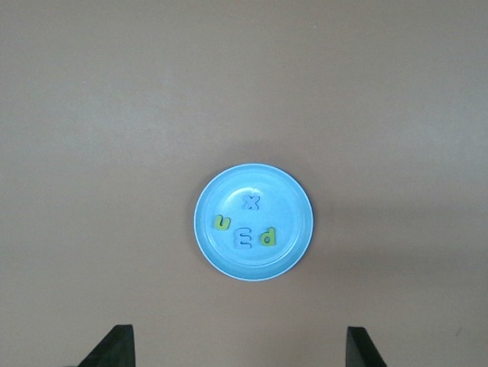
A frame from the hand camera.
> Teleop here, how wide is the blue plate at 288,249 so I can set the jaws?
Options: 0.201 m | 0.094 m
0.201 m
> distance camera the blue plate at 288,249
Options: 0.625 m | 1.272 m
0.625 m
